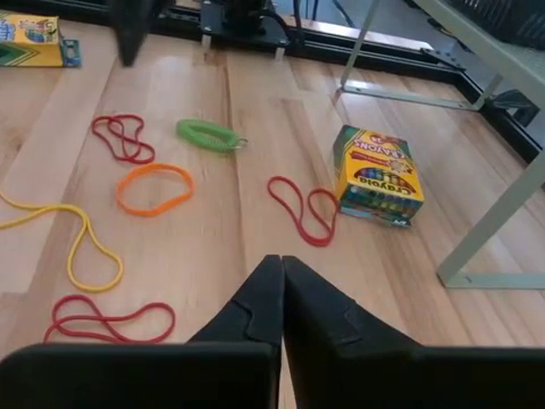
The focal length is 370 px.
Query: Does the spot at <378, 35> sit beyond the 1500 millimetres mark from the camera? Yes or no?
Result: no
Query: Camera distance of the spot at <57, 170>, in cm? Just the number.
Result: 28.9
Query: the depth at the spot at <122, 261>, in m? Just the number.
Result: 0.246
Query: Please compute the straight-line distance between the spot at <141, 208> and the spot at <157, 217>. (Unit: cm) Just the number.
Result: 1.5
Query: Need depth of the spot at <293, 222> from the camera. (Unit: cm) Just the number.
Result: 31.4
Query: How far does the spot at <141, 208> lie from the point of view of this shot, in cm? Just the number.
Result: 28.3
